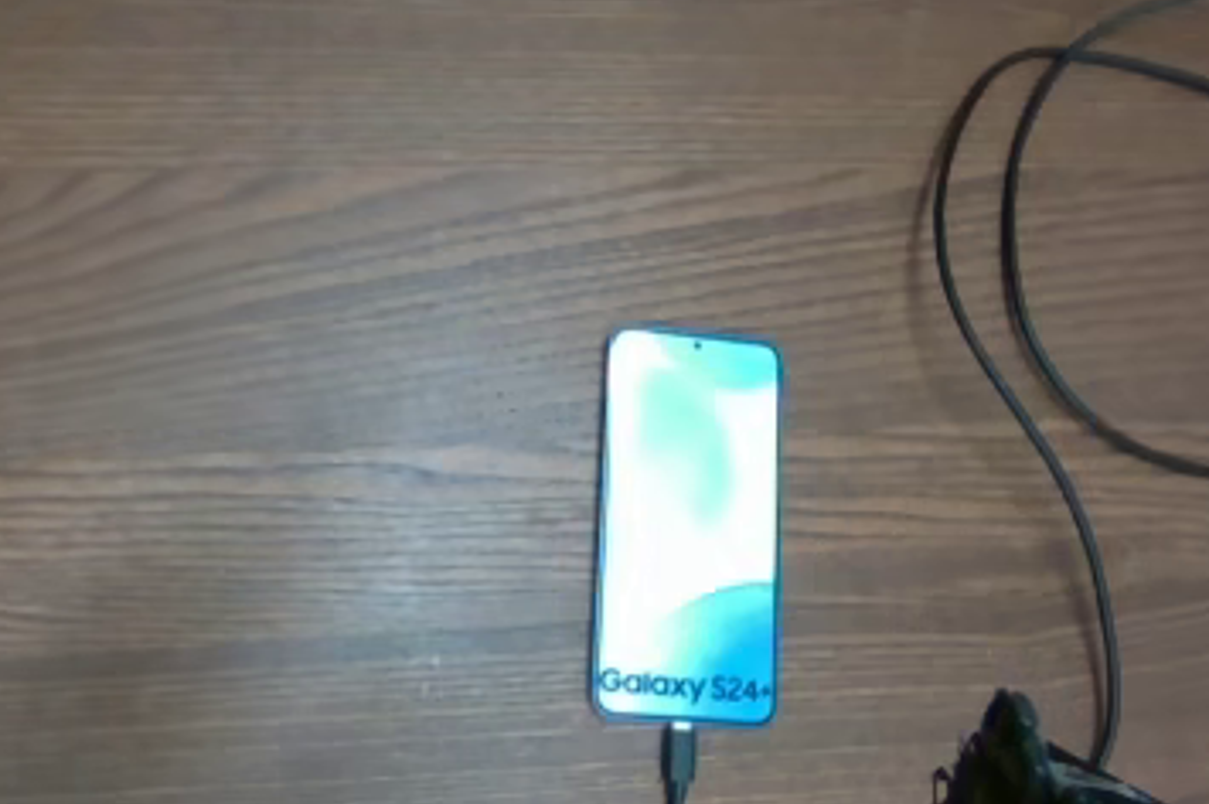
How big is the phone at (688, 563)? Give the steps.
Physical span ≈ 15.8 cm
Endpoints: (681, 721), (700, 333)
Span in the image = sqrt((700 - 681)^2 + (721 - 333)^2) = 388 px
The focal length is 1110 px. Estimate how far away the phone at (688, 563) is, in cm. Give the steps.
Distance = focal length * physical span / span in the image = 1110 * 15.8 / 388 = 45.2 cm
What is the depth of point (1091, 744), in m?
0.466
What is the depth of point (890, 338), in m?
0.490
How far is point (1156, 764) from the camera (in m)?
0.469
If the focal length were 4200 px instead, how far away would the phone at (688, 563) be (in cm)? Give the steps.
Distance = focal length * physical span / span in the image = 4200 * 15.8 / 388 = 171.0 cm
